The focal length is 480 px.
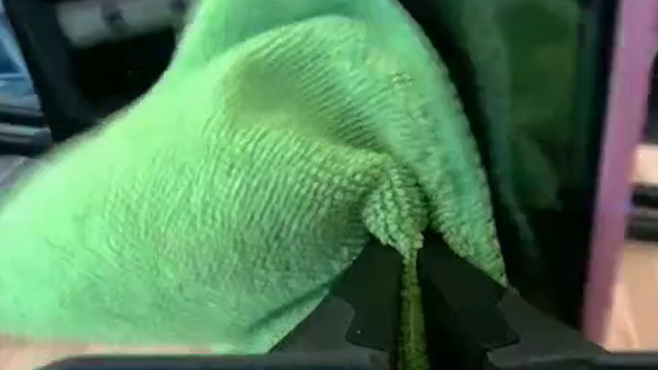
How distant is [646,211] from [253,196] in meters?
0.47

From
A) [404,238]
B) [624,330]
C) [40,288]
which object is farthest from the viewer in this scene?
[624,330]

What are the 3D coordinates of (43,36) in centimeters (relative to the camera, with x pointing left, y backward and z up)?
(8.5, -14.6, 4.4)

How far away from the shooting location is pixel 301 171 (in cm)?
9.4

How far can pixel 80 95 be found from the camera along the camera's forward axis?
159 millimetres

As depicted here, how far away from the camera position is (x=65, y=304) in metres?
0.11

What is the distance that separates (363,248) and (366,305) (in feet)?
0.08

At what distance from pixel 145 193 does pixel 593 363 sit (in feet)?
0.30

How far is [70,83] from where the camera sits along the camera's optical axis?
15.6 centimetres

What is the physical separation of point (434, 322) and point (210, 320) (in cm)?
5.2

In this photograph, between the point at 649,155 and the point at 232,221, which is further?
the point at 649,155

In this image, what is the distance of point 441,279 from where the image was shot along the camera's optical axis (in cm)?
7.8

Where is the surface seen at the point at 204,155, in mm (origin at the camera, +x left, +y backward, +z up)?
(26, -102, 6)

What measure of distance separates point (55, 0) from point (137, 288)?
93 mm

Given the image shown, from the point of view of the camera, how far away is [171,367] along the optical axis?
0.04 meters

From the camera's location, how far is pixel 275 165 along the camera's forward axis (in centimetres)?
9.6

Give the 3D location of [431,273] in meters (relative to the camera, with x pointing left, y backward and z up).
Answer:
(-0.018, -0.081, -0.015)

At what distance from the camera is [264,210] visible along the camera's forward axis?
9.7cm

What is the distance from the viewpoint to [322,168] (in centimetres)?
9.4

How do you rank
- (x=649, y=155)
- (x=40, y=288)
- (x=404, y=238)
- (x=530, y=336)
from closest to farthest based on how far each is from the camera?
(x=530, y=336) < (x=404, y=238) < (x=40, y=288) < (x=649, y=155)

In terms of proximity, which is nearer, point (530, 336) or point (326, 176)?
point (530, 336)

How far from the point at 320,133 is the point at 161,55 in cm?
9.3
